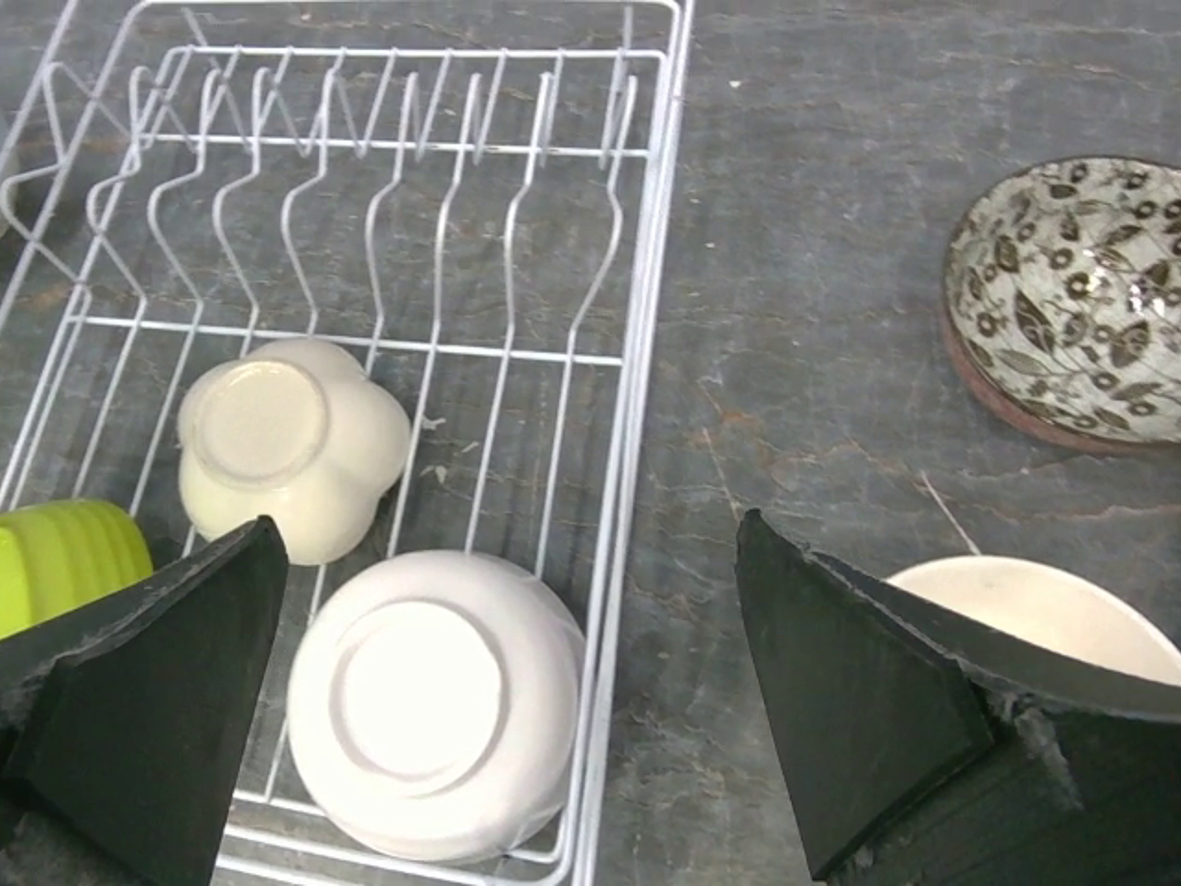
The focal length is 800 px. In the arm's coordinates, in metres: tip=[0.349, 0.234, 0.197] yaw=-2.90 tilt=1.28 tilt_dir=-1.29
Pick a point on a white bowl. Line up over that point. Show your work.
White bowl: pixel (441, 654)
Spot straight below the gripper: (567, 638)
Gap right in the picture ≈ -0.038 m
Gap up in the picture ≈ -0.007 m
Picture right, in the arm's axes = (cos(yaw), sin(yaw)) = (cos(-2.90), sin(-2.90)) = (-0.971, -0.239)
Picture up, in the arm's axes = (-sin(yaw), cos(yaw)) = (0.239, -0.971)
Move = gap right × picture right + gap up × picture up = -0.038 × (-0.971, -0.239) + (-0.007) × (0.239, -0.971) = (0.035, 0.016) m
New position = tip + move = (0.349, 0.234) + (0.035, 0.016) = (0.384, 0.250) m
Distance to move = √(0.035² + 0.016²) = 0.038 m
Lined up already (within 0.02 m)? 0.038 ≥ 0.02, so no
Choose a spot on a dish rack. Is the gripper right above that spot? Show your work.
Dish rack: pixel (349, 176)
Spot straight below the gripper: (567, 638)
Gap right in the picture ≈ -0.112 m
Gap up in the picture ≈ 0.250 m
Picture right, in the arm's axes = (cos(yaw), sin(yaw)) = (cos(-2.90), sin(-2.90)) = (-0.971, -0.239)
Picture up, in the arm's axes = (-sin(yaw), cos(yaw)) = (0.239, -0.971)
Move = gap right × picture right + gap up × picture up = -0.112 × (-0.971, -0.239) + 0.250 × (0.239, -0.971) = (0.169, -0.216) m
New position = tip + move = (0.349, 0.234) + (0.169, -0.216) = (0.518, 0.018) m
Distance to move = √(0.169² + (-0.216)²) = 0.274 m
Lined up (within 0.02 m)? 0.274 ≥ 0.02, so no
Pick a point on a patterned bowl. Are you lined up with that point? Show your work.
Patterned bowl: pixel (1121, 277)
Spot straight below the gripper: (567, 638)
Gap right in the picture ≈ 0.226 m
Gap up in the picture ≈ 0.140 m
Picture right, in the arm's axes = (cos(yaw), sin(yaw)) = (cos(-2.90), sin(-2.90)) = (-0.971, -0.239)
Picture up, in the arm's axes = (-sin(yaw), cos(yaw)) = (0.239, -0.971)
Move = gap right × picture right + gap up × picture up = 0.226 × (-0.971, -0.239) + 0.140 × (0.239, -0.971) = (-0.186, -0.190) m
New position = tip + move = (0.349, 0.234) + (-0.186, -0.190) = (0.163, 0.044) m
Distance to move = √((-0.186)² + (-0.190)²) = 0.266 m
Lined up (within 0.02 m)? 0.266 ≥ 0.02, so no
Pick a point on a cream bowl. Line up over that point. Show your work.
Cream bowl: pixel (294, 432)
Spot straight below the gripper: (567, 638)
Gap right in the picture ≈ -0.100 m
Gap up in the picture ≈ 0.077 m
Picture right, in the arm's axes = (cos(yaw), sin(yaw)) = (cos(-2.90), sin(-2.90)) = (-0.971, -0.239)
Picture up, in the arm's axes = (-sin(yaw), cos(yaw)) = (0.239, -0.971)
Move = gap right × picture right + gap up × picture up = -0.100 × (-0.971, -0.239) + 0.077 × (0.239, -0.971) = (0.116, -0.051) m
New position = tip + move = (0.349, 0.234) + (0.116, -0.051) = (0.465, 0.183) m
Distance to move = √(0.116² + (-0.051)²) = 0.127 m
Lined up already (within 0.02 m)? 0.127 ≥ 0.02, so no
